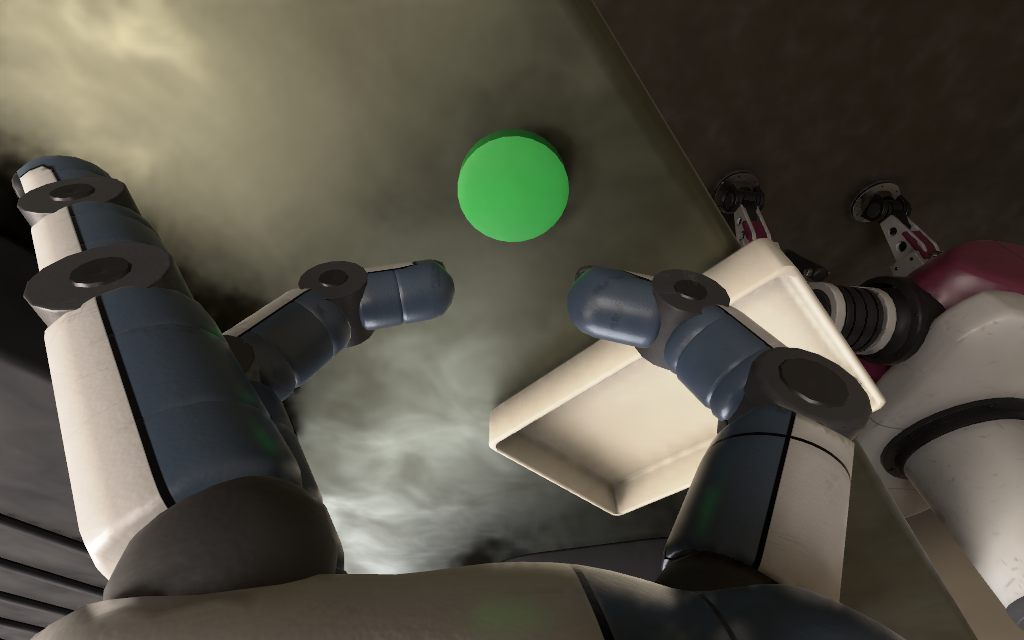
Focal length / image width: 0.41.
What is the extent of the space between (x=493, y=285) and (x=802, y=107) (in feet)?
3.16

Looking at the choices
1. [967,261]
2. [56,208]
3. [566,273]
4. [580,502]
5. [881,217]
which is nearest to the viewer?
[56,208]

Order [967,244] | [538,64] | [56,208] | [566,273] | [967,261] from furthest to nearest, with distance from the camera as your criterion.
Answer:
[967,244] → [967,261] → [566,273] → [538,64] → [56,208]

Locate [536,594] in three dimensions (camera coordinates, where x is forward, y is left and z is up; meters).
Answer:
(0.036, -0.002, -0.022)

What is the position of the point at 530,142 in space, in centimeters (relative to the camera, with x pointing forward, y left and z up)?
(16.1, -0.7, 6.5)

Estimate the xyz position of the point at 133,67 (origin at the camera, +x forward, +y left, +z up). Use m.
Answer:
(0.151, 0.130, 0.087)

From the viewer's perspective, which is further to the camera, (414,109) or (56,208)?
(414,109)

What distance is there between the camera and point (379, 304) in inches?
4.25

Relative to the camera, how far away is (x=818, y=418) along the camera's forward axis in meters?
0.08

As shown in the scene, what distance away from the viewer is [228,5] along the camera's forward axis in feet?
0.46

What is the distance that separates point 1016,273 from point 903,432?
24.1 centimetres

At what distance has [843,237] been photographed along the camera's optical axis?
1.06 metres

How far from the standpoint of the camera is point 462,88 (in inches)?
6.16

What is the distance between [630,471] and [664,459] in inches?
1.03

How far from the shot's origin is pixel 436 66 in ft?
0.50

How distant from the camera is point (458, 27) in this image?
0.474 ft

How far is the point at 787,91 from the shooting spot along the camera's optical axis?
0.85 metres

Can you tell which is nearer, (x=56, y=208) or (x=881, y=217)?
(x=56, y=208)

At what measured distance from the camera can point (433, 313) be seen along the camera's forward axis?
0.378 feet

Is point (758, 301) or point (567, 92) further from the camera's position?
point (758, 301)

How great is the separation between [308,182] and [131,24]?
2.66 inches

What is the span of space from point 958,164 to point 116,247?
1.39m

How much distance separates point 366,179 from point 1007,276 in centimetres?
75.1
